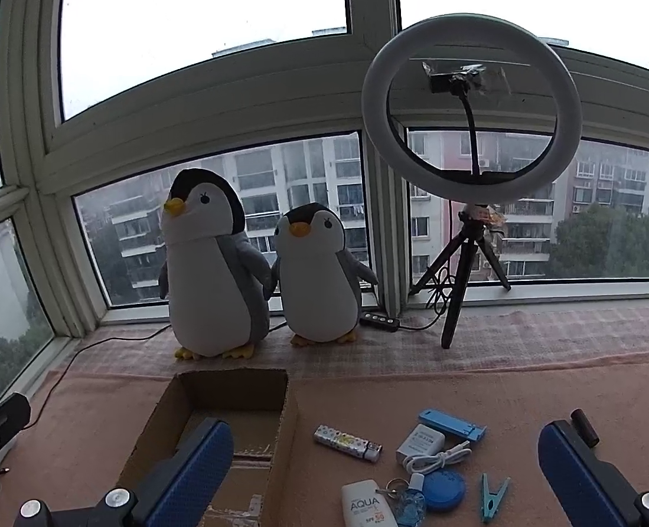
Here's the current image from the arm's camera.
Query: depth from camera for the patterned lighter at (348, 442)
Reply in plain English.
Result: 37.2cm from the camera.
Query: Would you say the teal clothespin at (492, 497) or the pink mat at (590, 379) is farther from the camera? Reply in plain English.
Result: The pink mat is further away.
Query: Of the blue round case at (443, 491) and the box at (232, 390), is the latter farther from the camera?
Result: Yes
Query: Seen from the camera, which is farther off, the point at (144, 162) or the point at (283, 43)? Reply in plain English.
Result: Farther: the point at (144, 162)
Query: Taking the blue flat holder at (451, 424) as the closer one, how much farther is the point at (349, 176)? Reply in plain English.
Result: 23.0cm farther.
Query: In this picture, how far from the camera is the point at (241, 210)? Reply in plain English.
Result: Estimated at 57.2cm.
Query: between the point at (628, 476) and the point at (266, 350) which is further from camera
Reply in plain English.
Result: The point at (266, 350) is deeper.
